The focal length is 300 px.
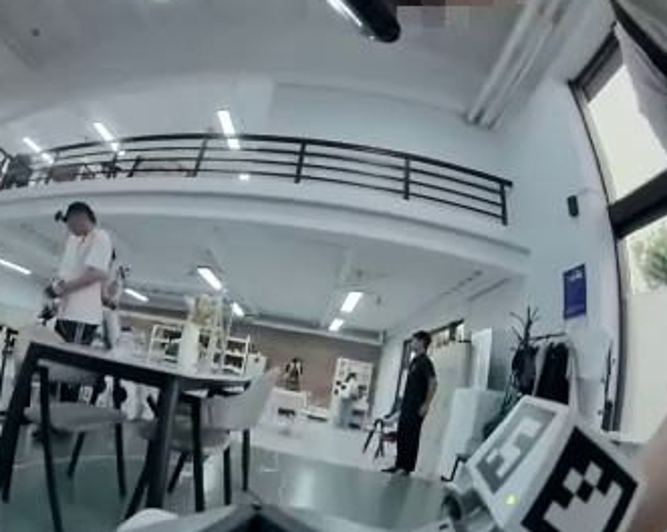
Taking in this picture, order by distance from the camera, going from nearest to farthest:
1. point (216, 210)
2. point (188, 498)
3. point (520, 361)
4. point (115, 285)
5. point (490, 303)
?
point (188, 498) < point (115, 285) < point (520, 361) < point (216, 210) < point (490, 303)

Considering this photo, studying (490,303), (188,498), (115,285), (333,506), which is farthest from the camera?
(490,303)

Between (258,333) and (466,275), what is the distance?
390.1 centimetres

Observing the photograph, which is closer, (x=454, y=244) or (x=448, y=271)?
(x=454, y=244)

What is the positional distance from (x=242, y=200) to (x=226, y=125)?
346.4cm

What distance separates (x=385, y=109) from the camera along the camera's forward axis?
440.2 centimetres

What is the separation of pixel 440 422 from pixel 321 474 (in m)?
1.960

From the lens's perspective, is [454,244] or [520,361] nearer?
[520,361]

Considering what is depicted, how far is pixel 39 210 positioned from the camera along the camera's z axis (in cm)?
315.0

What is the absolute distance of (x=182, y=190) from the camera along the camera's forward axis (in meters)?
3.229

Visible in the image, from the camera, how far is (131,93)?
4.346m

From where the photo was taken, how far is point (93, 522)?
2.149 ft

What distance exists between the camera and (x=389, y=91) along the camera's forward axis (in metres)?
4.449

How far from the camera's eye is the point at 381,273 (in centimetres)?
477.4

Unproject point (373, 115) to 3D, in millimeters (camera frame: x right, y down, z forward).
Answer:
(592, -2067, 4329)

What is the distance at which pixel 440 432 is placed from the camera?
3320mm

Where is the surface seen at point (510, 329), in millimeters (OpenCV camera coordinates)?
(2065, 623, 3399)

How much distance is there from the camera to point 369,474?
2.338m

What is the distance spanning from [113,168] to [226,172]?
180.4 centimetres

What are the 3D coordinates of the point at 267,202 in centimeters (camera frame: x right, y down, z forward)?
(-69.4, -70.2, 333.6)

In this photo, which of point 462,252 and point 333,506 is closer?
point 333,506

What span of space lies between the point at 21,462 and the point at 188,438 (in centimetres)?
109.9

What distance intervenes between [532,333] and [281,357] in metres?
4.320
